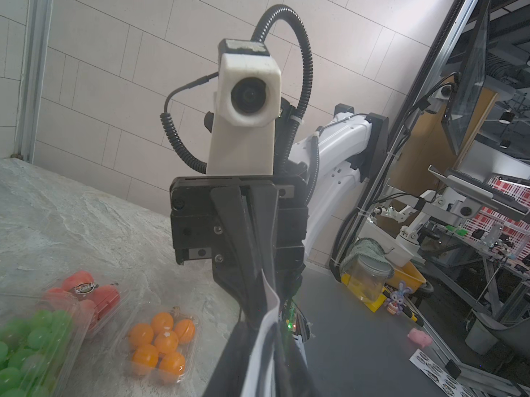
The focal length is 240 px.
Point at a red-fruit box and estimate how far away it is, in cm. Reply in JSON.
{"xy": [102, 293], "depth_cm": 34.3}
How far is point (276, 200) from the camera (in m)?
0.148
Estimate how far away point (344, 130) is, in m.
0.355
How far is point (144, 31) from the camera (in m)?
0.624
